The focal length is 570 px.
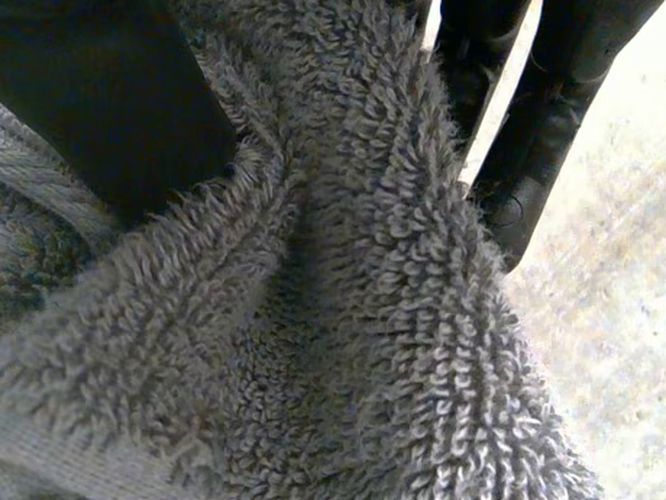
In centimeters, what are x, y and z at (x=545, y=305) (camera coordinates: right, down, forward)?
(25.7, 6.7, 69.9)

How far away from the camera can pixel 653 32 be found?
68.2 centimetres

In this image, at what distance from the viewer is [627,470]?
0.62 m

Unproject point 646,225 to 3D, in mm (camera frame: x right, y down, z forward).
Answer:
(355, -28, 657)

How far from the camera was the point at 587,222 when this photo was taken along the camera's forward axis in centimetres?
69.1

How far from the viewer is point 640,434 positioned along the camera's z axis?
62.5 centimetres

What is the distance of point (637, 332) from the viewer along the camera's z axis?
2.110ft

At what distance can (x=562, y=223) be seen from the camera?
70.5cm

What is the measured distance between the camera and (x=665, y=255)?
0.64 metres

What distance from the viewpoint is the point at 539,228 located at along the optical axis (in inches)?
28.28

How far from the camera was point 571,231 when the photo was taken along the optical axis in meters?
0.70
